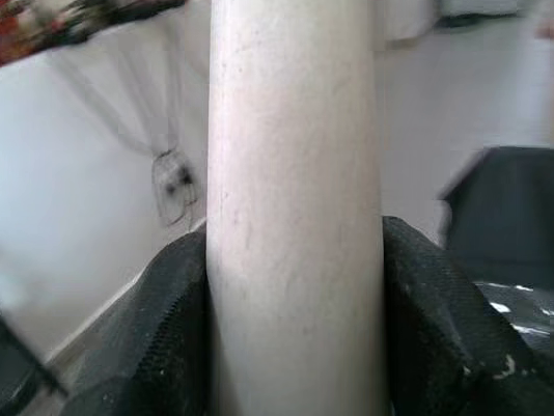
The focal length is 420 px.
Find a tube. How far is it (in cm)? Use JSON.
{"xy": [295, 190], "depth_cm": 6.9}
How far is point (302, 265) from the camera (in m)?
0.07
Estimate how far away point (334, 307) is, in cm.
6.9
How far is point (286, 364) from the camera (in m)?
0.07
